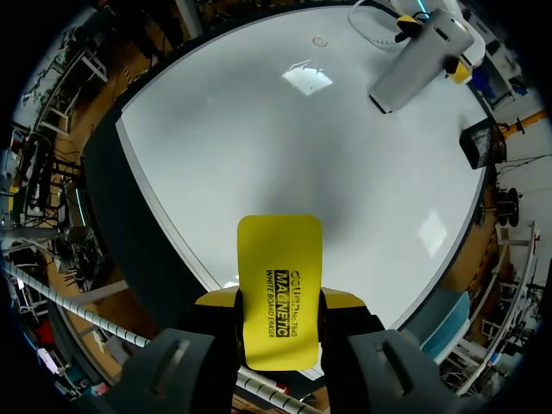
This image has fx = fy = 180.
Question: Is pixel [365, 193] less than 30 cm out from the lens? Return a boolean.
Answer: true

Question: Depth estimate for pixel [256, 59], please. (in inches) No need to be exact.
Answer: Along the camera's viewing axis, pixel [256, 59] is 8 in out.

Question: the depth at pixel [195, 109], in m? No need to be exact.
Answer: Pixel [195, 109] sits 0.20 m from the camera.

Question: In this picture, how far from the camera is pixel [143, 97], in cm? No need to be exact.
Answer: In this image, the depth of pixel [143, 97] is roughly 21 cm.

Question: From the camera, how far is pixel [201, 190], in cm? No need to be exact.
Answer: Along the camera's viewing axis, pixel [201, 190] is 20 cm out.

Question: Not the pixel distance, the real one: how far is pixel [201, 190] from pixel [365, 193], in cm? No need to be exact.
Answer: The 3D distance between pixel [201, 190] and pixel [365, 193] comes to 19 cm.

